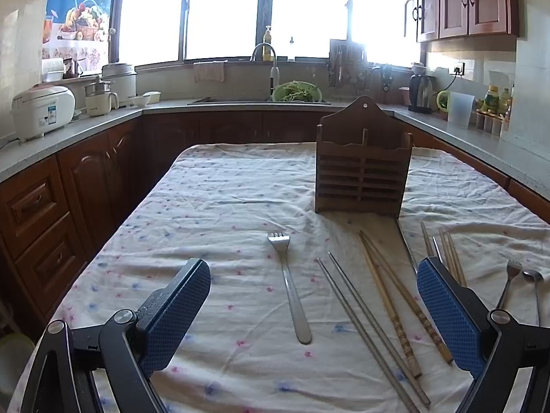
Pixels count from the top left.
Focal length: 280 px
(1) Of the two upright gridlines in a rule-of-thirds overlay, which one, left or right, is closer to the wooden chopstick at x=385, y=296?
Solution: Right.
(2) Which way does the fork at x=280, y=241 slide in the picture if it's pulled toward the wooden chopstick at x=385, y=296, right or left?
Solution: Right.
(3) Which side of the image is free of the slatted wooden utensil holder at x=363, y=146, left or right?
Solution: Left.
